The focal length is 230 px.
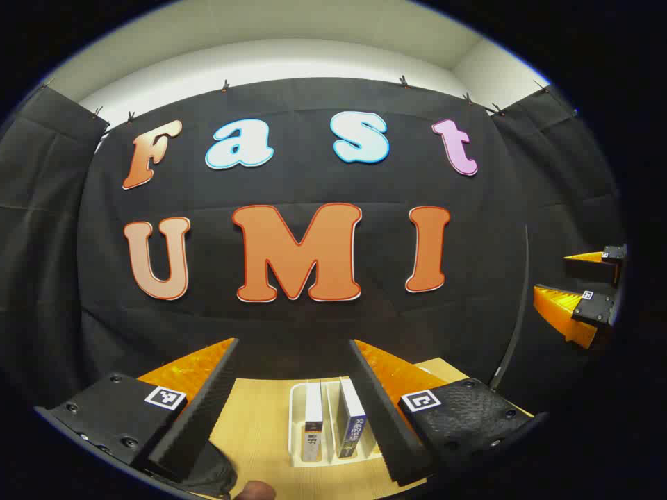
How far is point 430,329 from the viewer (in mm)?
762

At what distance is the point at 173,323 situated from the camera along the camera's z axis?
1.975ft

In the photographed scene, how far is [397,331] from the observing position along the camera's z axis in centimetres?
72.9

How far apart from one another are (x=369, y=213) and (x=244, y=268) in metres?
0.436

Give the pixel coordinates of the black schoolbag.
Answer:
(211,476)

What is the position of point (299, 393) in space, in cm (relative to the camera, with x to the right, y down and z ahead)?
(-6.6, 40.9, 44.5)

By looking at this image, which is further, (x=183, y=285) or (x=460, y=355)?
(x=460, y=355)

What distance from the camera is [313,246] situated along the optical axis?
0.652m

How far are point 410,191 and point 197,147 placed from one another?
0.778 m

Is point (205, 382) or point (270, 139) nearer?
point (205, 382)

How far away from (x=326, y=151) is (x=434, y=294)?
27.00 inches

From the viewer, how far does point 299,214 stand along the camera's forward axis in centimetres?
65.2

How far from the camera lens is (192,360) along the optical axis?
0.095 metres

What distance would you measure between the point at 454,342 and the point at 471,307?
0.592ft

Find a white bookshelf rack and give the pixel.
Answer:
(294, 417)

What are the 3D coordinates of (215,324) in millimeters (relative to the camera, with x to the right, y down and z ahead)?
(-384, 286, 622)

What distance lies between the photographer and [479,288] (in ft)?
2.601

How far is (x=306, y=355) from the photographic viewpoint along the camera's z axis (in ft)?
2.267
